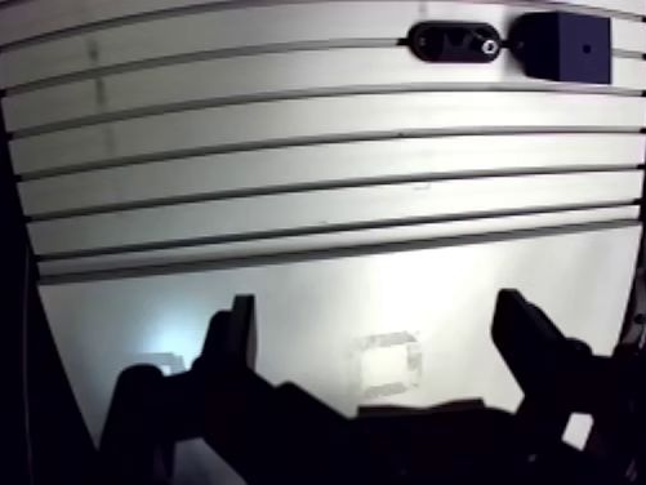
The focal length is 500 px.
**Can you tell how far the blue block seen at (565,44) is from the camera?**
43.3 cm

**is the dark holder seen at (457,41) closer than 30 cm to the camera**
no

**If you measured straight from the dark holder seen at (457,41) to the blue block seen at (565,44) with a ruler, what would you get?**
11.6 cm

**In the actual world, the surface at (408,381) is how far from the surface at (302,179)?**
30.2 cm

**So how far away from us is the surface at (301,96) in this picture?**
49.8 cm

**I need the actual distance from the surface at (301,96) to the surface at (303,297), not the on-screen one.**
22.4 cm

